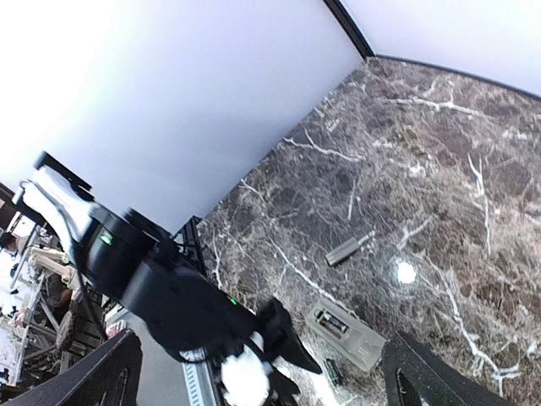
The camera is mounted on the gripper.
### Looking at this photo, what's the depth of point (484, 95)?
~39.4 cm

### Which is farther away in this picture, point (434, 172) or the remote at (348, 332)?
point (434, 172)

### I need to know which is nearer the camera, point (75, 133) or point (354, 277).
point (354, 277)

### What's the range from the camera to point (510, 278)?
~24.9 cm

